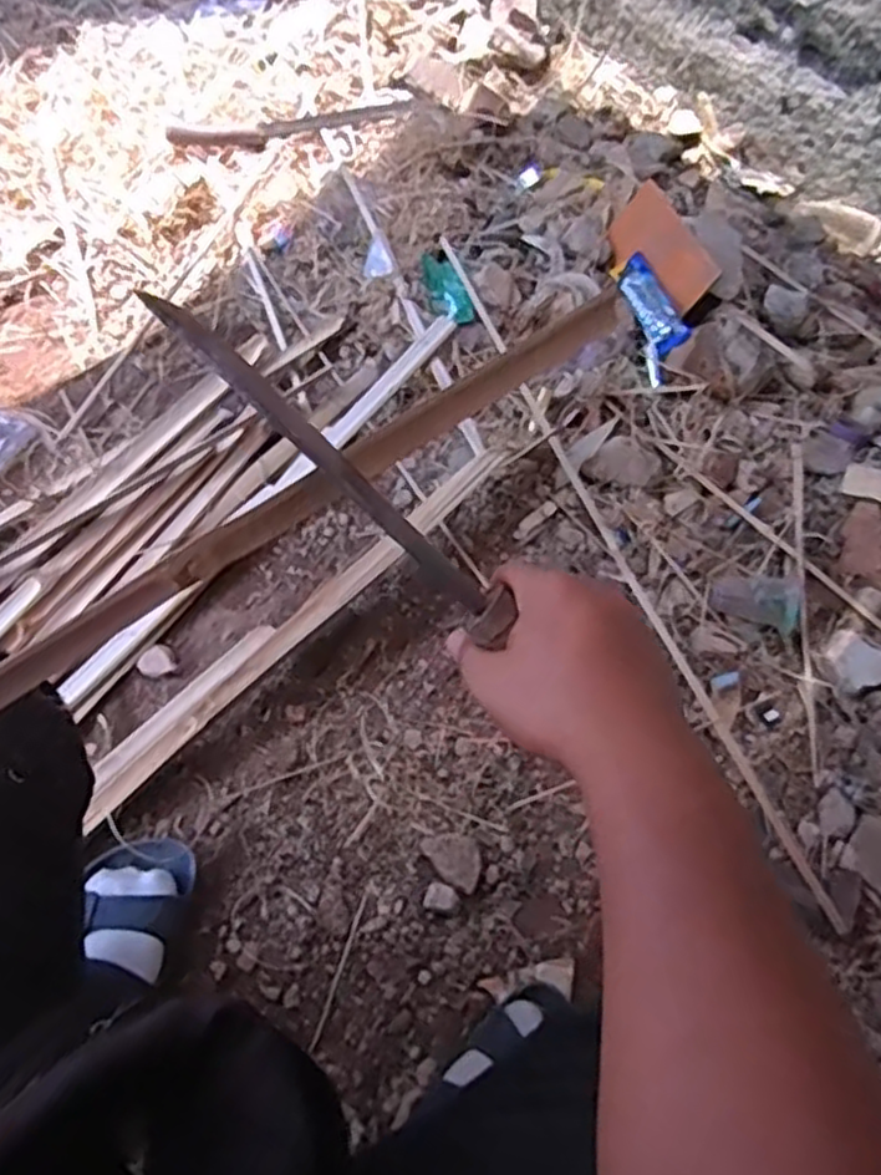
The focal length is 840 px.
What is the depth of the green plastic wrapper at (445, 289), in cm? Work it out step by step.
Opposite edges: (426, 253), (462, 326)
True size ~ 10.7 cm
Size in pixels = sqrt((462 - 426)**2 + (326 - 253)**2) = 81 px
Depth = focal length * true size / size in pixels = 840 * 10.7 / 81 = 111.0 cm
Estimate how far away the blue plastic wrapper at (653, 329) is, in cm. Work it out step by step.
Opposite edges: (624, 266), (662, 383)
True size ~ 15.9 cm
Size in pixels = sqrt((662 - 624)**2 + (383 - 266)**2) = 123 px
Depth = focal length * true size / size in pixels = 840 * 15.9 / 123 = 108.6 cm
